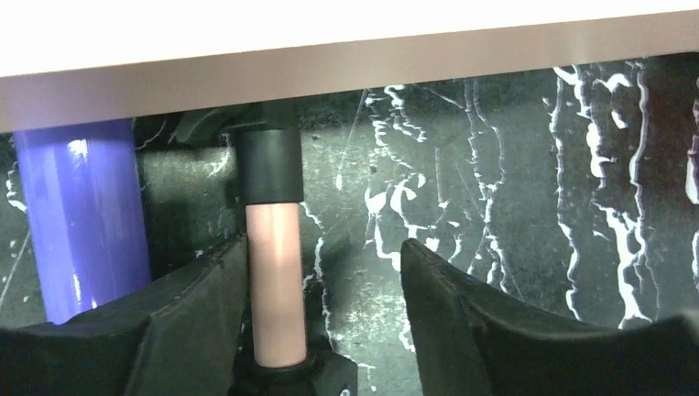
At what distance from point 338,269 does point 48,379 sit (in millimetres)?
132

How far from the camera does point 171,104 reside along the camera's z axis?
9.3 centimetres

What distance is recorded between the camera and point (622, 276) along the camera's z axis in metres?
0.22

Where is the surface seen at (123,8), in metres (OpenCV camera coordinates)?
(-0.047, -0.039, 0.079)

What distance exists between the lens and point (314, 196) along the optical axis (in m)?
0.17

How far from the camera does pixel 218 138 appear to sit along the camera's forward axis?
159 mm

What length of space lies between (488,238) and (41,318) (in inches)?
7.59

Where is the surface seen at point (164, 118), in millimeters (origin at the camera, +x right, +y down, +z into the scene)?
(-73, -31, 153)

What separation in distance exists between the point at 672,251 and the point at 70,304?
0.29m

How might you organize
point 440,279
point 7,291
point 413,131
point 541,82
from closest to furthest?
point 440,279, point 7,291, point 413,131, point 541,82

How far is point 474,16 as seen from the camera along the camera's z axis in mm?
95

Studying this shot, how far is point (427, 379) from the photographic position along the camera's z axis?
0.11m

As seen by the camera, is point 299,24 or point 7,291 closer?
point 299,24

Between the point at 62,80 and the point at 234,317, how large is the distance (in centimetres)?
8.3

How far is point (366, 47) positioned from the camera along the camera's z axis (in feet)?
0.29

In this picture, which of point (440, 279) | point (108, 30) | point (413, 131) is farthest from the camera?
point (413, 131)

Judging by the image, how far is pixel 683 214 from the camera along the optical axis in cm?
23.4

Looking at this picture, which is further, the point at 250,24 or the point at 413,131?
the point at 413,131

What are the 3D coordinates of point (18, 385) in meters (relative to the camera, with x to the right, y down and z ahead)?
(-0.038, 0.021, 0.043)

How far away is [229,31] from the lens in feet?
0.26

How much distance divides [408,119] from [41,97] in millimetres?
140

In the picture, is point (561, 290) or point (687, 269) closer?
point (561, 290)

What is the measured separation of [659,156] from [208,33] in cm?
25.2
